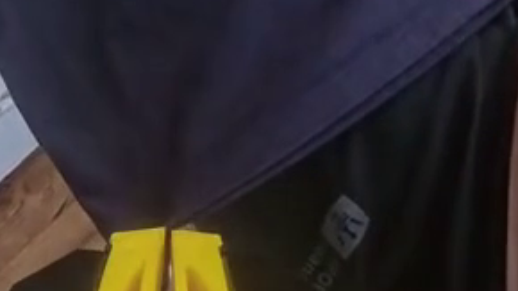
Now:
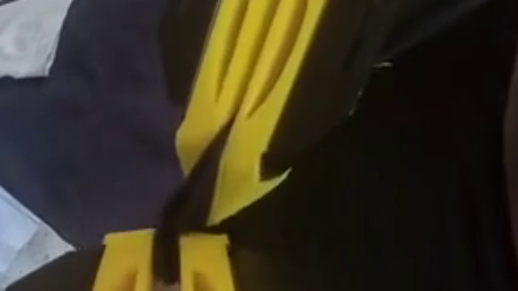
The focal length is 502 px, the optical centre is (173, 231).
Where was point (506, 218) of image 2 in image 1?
[495, 155]
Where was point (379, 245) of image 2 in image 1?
[342, 136]
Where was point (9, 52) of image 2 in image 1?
out of view
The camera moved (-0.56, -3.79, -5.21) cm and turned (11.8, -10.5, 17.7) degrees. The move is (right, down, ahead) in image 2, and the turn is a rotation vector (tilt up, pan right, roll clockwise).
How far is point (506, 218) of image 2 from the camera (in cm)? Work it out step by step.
In image 1: (495, 155)
Lens distortion: too large to triangulate
Depth ≈ 23.3 cm
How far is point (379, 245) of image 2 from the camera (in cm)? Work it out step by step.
In image 1: (342, 136)
Lens distortion: too large to triangulate
Depth ≈ 28.1 cm
